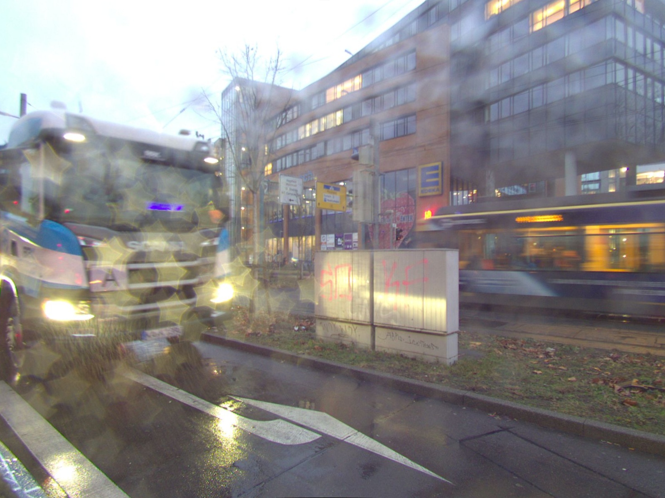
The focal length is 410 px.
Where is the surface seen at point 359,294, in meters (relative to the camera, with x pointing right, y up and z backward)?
(0.40, -0.66, -6.19)

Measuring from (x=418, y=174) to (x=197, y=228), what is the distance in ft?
121

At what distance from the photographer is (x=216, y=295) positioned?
5850mm

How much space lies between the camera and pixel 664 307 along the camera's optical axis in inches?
388

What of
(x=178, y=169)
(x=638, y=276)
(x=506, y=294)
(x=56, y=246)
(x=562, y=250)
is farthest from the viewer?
(x=506, y=294)

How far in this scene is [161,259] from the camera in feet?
17.0

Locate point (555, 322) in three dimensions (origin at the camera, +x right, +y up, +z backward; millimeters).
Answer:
(5874, -1897, -11038)

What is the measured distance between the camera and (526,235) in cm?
1180

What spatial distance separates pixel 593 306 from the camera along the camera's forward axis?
1071 centimetres

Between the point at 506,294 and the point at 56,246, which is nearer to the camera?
the point at 56,246

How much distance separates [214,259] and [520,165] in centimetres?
3849

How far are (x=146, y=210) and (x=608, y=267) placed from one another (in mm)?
10779

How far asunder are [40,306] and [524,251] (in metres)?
11.6

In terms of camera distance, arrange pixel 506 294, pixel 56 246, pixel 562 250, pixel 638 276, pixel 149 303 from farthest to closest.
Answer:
pixel 506 294 → pixel 562 250 → pixel 638 276 → pixel 149 303 → pixel 56 246

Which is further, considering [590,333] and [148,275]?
[590,333]

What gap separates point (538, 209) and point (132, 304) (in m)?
10.7

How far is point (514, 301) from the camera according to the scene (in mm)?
11954

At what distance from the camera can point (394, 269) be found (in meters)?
5.79

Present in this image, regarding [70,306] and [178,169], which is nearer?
[70,306]

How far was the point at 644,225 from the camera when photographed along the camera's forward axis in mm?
12146

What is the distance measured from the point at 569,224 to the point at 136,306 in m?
10.7

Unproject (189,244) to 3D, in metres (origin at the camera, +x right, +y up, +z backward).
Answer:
(-1.93, 0.06, -5.58)

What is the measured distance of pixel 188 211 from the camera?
576cm
